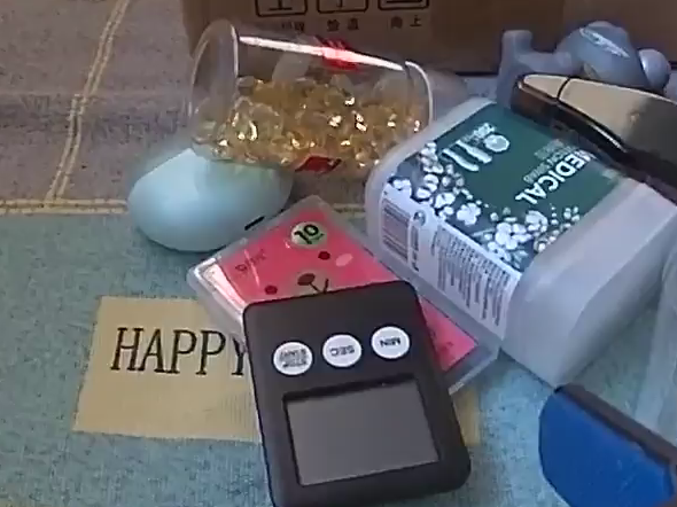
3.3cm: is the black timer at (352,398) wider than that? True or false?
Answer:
true
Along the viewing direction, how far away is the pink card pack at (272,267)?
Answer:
Its depth is about 0.272m.
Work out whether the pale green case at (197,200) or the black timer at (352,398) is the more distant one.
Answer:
The pale green case lies farther out.
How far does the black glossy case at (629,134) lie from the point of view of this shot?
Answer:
About 0.256m from the camera.
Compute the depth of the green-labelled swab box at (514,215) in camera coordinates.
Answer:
It's roughly 0.238m from the lens.
